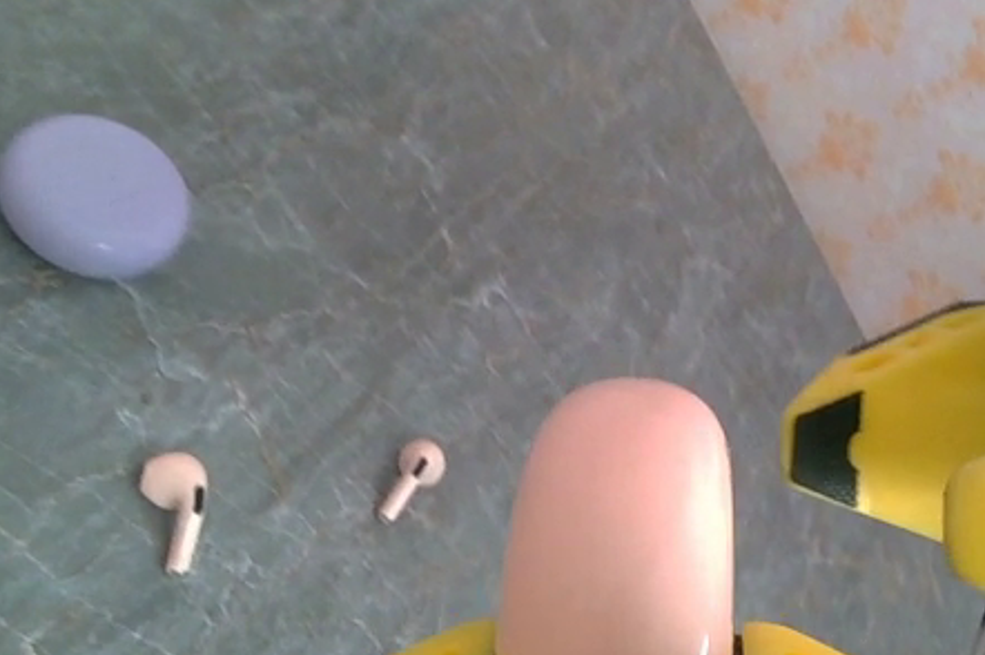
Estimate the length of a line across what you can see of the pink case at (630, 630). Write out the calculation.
True size ≈ 1.9 cm
Edge pixels: (495, 630), (732, 630)
Size in pixels = 732 − 495 = 237 px
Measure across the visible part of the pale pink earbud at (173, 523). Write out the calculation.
True size ≈ 3.2 cm
Edge pixels: (173, 453), (173, 573)
Size in pixels = 573 − 453 = 120 px
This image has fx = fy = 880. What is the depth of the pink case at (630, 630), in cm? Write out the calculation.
Depth = focal length × true size / size in pixels = 880 × 1.9 / 237 = 7.1 cm
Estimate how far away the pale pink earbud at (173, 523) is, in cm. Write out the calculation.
Depth = focal length × true size / size in pixels = 880 × 3.2 / 120 = 23.5 cm
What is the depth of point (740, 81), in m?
0.723
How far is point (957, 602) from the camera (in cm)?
60.1
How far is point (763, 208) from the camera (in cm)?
61.4
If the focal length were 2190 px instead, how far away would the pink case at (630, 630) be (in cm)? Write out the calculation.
Depth = focal length × true size / size in pixels = 2190 × 1.9 / 237 = 17.6 cm
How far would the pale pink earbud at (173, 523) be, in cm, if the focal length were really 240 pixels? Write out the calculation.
Depth = focal length × true size / size in pixels = 240 × 3.2 / 120 = 6.4 cm
